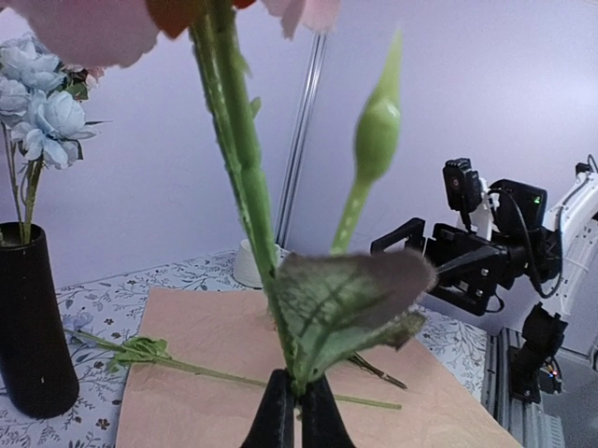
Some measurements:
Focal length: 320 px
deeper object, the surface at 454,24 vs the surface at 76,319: The surface at 454,24.
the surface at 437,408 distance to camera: 0.40 metres.
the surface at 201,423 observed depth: 0.31 metres.
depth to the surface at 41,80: 0.19 metres.
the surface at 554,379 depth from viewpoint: 0.46 metres.
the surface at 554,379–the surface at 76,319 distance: 0.92 metres.
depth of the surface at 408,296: 0.06 metres.
